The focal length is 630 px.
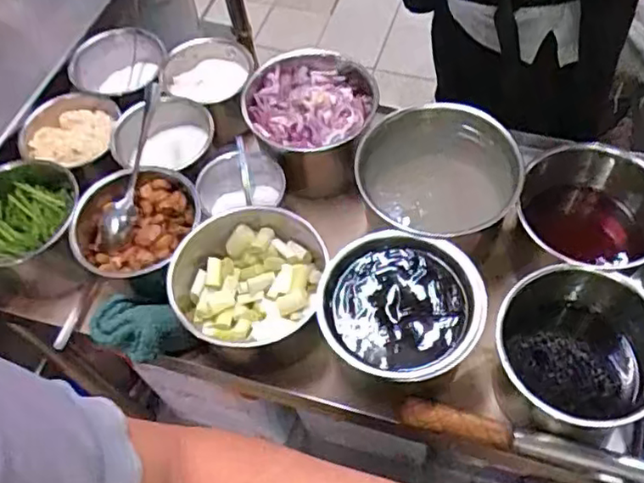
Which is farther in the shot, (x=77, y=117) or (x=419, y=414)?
(x=77, y=117)

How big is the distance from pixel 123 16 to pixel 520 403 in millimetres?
694

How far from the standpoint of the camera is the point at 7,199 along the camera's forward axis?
77.3 cm

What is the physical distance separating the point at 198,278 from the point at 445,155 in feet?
1.011

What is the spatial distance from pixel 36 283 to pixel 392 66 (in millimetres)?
1426

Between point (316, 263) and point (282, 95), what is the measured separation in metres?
0.225

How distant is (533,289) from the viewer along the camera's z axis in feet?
2.106

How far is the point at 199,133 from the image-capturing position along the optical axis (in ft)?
2.725

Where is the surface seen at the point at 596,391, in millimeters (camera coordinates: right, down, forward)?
(268, 147, 599)

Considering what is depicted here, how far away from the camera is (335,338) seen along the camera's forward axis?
59.1 centimetres

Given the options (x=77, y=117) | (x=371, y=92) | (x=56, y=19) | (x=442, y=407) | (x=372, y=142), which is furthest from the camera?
(x=56, y=19)

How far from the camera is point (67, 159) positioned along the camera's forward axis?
76.9 centimetres

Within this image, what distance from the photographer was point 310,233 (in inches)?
27.13

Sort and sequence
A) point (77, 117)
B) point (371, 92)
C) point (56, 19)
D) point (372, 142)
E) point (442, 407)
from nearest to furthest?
point (442, 407)
point (372, 142)
point (371, 92)
point (77, 117)
point (56, 19)

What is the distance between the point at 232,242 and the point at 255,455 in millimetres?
361

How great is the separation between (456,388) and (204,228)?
310mm

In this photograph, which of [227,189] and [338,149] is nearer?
[338,149]

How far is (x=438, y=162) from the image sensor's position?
0.724 metres

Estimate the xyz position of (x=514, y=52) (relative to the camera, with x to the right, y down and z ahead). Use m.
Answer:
(0.241, -0.236, 0.785)

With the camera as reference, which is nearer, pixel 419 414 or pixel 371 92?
pixel 419 414

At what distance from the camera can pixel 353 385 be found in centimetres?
66.7

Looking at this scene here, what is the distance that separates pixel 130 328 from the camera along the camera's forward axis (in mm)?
638

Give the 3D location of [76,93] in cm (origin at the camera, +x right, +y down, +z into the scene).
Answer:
(-30.7, -18.5, 83.0)
